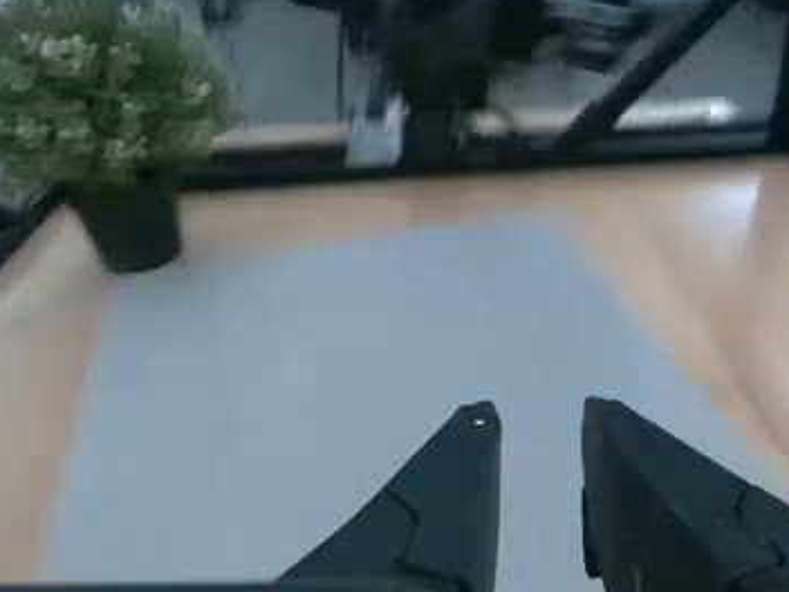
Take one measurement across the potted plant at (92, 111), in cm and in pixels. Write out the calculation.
Actual span: about 15.8 cm
Edge pixels: (34, 190), (172, 5)
Apparent span = sqrt((172 - 34)^2 + (190 - 5)^2) = 231 px
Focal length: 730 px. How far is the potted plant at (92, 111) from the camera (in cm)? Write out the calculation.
Distance from the camera = focal length * actual span / apparent span = 730 * 15.8 / 231 = 49.9 cm
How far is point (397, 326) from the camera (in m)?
0.496
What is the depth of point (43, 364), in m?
0.473
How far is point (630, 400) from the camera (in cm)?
42.3
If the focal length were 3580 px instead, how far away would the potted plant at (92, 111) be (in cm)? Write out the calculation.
Distance from the camera = focal length * actual span / apparent span = 3580 * 15.8 / 231 = 244.9 cm
